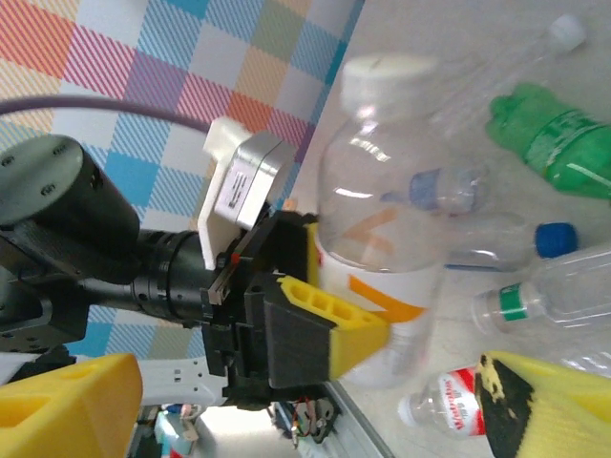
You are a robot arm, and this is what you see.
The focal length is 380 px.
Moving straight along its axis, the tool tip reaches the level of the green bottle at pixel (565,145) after 227mm.
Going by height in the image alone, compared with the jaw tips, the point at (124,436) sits lower.
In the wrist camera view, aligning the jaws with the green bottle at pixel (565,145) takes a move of 207mm to the right and 3mm up.
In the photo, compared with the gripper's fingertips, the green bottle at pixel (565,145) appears higher.
